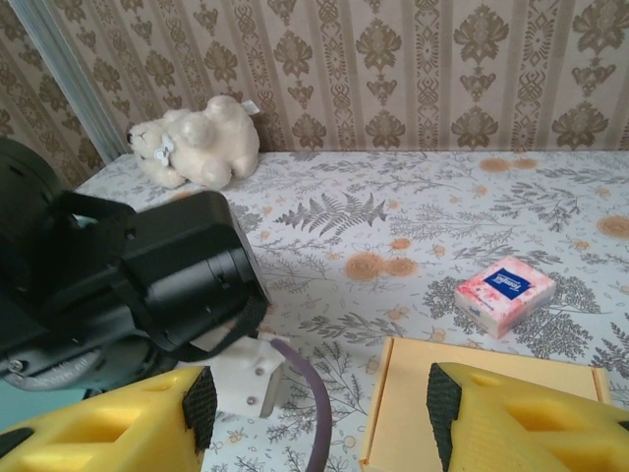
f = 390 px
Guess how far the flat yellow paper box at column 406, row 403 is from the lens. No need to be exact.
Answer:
The camera is separated from the flat yellow paper box at column 406, row 403 by 27 cm.
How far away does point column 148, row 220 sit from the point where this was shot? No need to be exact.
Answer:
The estimated depth of point column 148, row 220 from the camera is 18 cm.
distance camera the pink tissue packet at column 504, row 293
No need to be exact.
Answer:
The depth of the pink tissue packet at column 504, row 293 is 34 cm.
